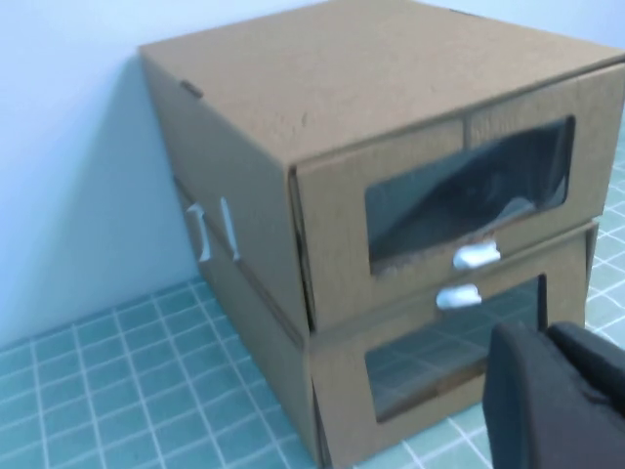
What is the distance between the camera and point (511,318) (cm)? 52.5 cm
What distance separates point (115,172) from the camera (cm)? 64.7 cm
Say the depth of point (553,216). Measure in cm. 46.7 cm
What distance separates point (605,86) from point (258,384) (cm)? 39.1 cm
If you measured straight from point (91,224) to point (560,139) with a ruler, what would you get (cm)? 48.4 cm
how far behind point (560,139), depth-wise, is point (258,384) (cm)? 14.3 cm
